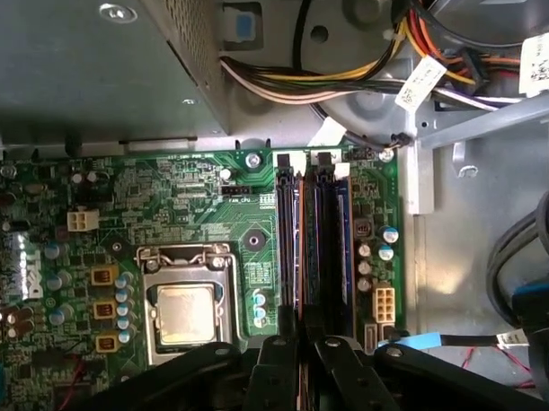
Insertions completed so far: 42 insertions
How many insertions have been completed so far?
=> 42 insertions
nearer the camera? the spot at pixel (445,65) or the green motherboard near (180,188)
=> spot at pixel (445,65)
How far from the camera would you say the processor socket near (185,314) is, in cm? Digits only.
=> 19.0
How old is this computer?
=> The photo can't tell me that.
I want to know how far the spot at pixel (7,169) is from the camera. (Unit: cm) Digits only.
=> 18.9
The metal case wall near (433,179) is how far from the camera, in cm? Digits only.
=> 21.1
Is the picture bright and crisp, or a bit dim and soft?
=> A bit dim and soft.
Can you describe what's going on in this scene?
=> This is a view inside an open computer case, with a green circuit board mounted against grey metal. A black gripper reaches in from the bottom edge near the memory slots, and a square processor sits in its socket to the left. Bundles of colourful cables run across the top right.
